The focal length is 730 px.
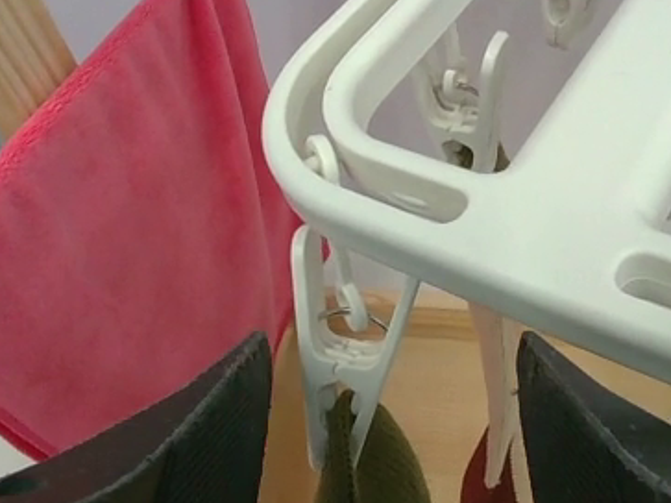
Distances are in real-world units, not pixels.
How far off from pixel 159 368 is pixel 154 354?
0.011m

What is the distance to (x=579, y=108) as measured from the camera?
0.122 m

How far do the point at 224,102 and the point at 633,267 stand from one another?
0.342 meters

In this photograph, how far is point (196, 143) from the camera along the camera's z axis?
0.404 m

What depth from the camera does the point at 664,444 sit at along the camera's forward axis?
8.4cm

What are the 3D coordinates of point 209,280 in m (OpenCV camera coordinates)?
(-0.074, 0.017, 0.438)

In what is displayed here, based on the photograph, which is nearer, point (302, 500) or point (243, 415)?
point (243, 415)

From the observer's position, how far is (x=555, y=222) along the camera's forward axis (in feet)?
0.359

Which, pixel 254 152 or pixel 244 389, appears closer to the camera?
pixel 244 389

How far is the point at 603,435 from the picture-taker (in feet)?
0.285

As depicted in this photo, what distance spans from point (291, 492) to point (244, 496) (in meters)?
0.463

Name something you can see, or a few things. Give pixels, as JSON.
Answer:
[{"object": "white hanger", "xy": [586, 224]}, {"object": "clip", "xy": [337, 355]}]

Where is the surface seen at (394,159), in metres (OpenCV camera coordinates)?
(0.010, -0.016, 0.125)

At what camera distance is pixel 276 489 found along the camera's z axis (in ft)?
1.853

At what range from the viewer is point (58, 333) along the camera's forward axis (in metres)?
0.322

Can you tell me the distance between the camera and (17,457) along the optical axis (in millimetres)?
631

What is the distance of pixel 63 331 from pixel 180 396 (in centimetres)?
23.6

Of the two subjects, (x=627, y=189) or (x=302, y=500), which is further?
(x=302, y=500)
